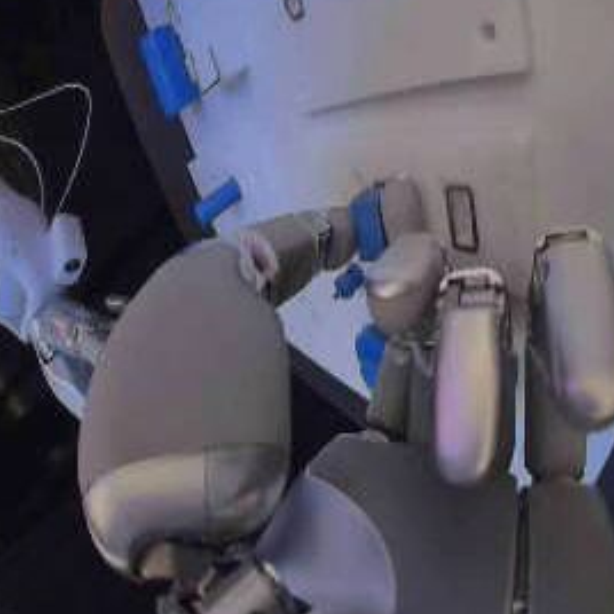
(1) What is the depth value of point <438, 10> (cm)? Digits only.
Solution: 6.8
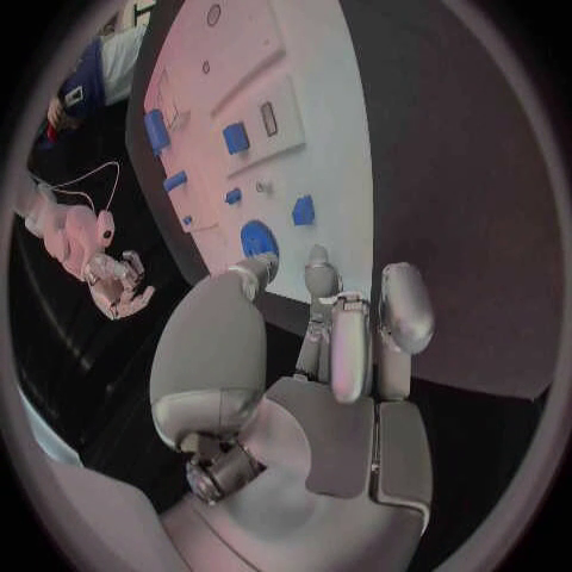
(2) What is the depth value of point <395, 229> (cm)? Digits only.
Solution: 11.9
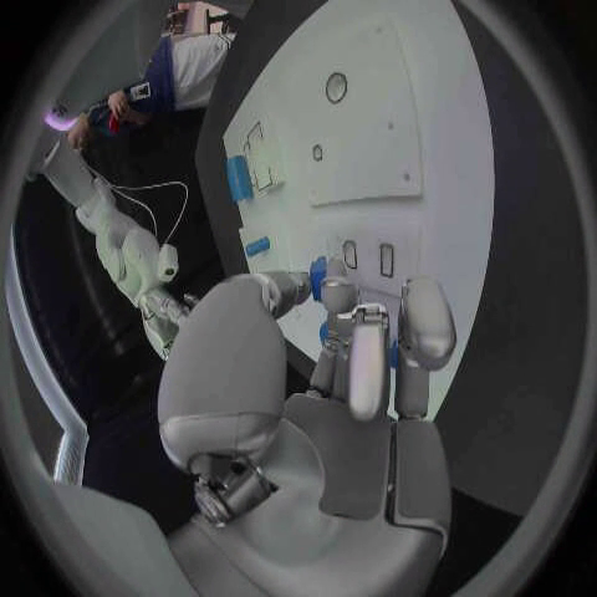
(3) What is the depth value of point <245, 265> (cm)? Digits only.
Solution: 42.7
